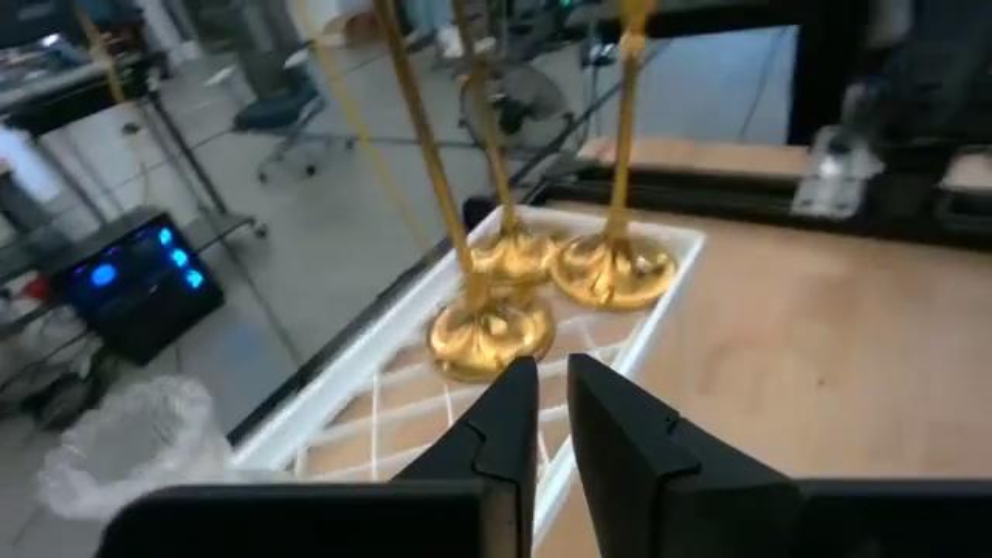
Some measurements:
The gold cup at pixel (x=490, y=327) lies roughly 12.8 cm from the fingertips.
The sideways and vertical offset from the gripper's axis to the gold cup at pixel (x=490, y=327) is 1.5 cm left and 4.5 cm down.
